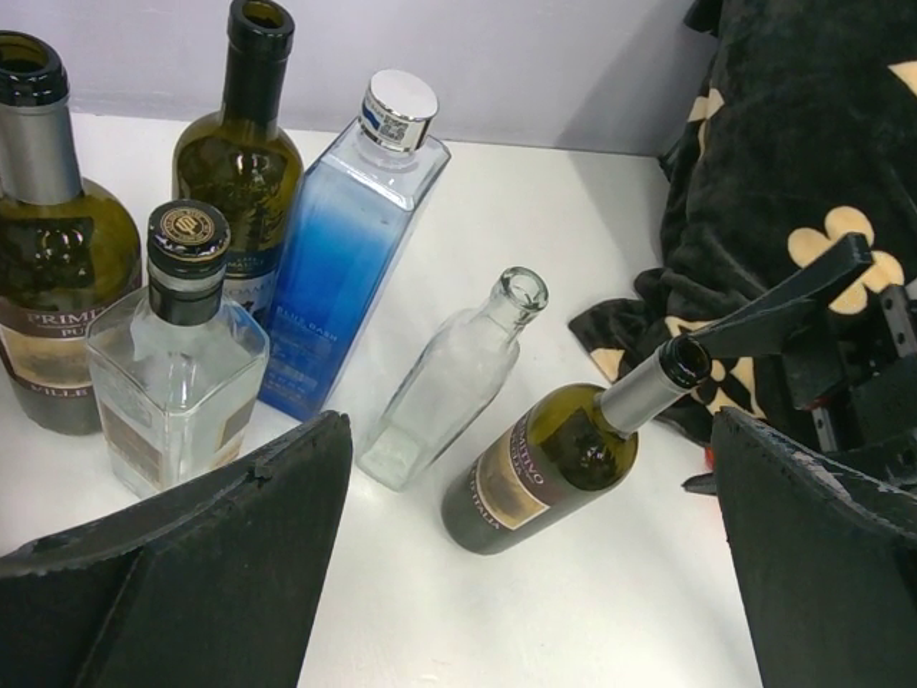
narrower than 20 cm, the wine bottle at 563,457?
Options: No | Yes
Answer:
Yes
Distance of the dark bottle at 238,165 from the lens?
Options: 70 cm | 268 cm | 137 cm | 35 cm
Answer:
35 cm
